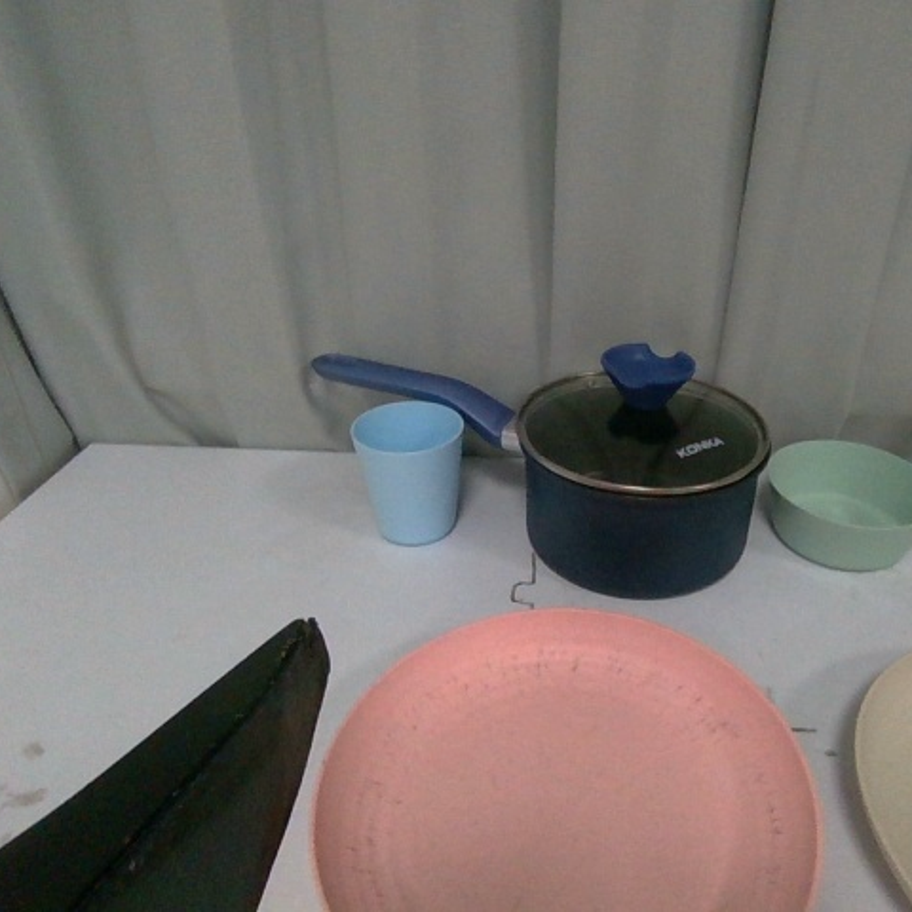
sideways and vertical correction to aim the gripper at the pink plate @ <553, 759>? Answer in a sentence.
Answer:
Aligning the claw with the pink plate @ <553, 759> in the gripper's own frame takes 0.3 inches left and 10.0 inches down.
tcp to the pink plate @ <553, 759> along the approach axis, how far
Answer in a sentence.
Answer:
Counting only the direction the gripper points, the pink plate @ <553, 759> is ahead of the jaw tips by 7.2 inches.
